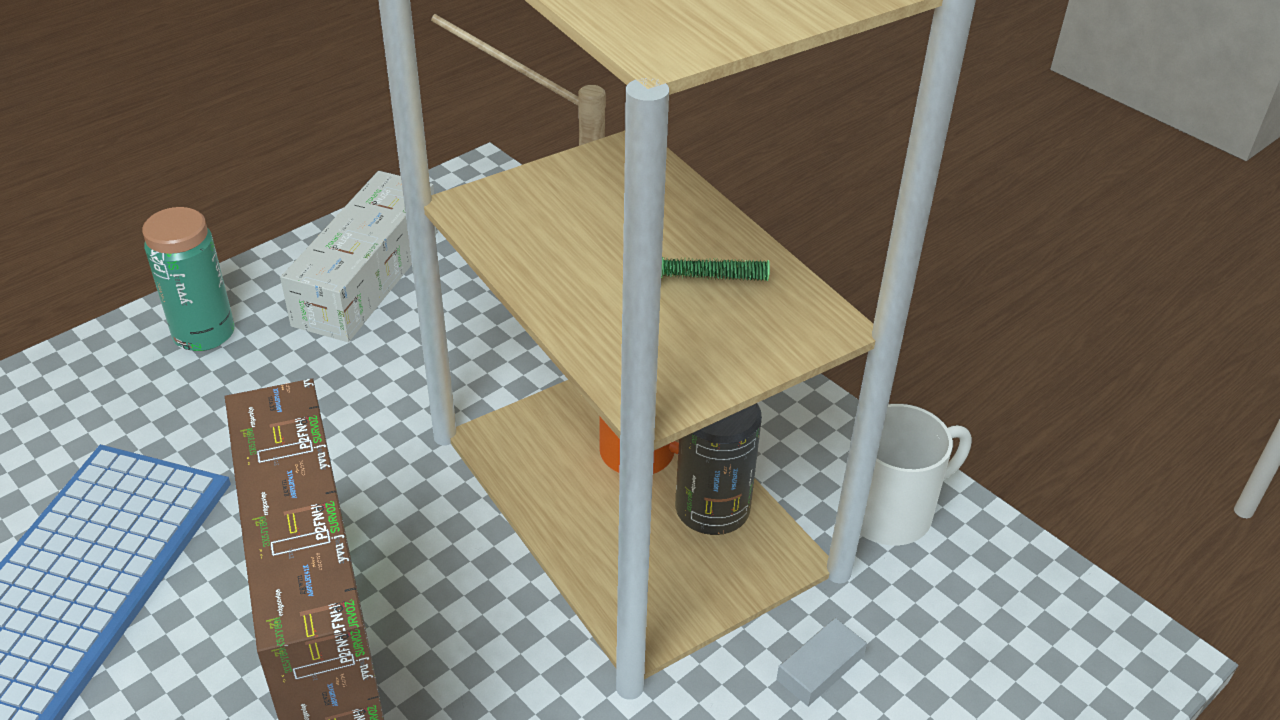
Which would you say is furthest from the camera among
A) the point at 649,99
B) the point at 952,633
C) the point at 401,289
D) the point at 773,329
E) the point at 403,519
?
the point at 401,289

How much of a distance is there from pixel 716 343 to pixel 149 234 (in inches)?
23.28

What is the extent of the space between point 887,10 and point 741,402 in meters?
0.273

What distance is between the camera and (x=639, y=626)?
36.44 inches

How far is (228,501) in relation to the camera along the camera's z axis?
1125 mm

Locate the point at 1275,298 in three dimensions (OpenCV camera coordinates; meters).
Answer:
(1.170, -0.113, 2.354)

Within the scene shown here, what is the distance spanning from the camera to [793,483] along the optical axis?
3.791 feet

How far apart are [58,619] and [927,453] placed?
2.392ft

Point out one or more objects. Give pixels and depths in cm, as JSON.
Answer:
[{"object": "box", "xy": [351, 262], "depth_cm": 127.0}, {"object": "block", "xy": [821, 661], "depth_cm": 99.2}]

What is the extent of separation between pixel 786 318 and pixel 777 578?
0.264 metres

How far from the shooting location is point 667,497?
1.130m

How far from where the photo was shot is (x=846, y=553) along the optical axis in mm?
1047

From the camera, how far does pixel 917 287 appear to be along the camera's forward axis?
235.4 cm

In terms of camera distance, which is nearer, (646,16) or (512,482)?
(646,16)

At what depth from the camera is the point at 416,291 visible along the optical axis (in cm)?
106.1

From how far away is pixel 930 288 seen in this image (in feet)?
7.720

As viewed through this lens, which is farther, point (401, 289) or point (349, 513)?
point (401, 289)

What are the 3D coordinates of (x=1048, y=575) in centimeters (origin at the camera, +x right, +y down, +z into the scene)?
(34.7, 18.3, 108.5)
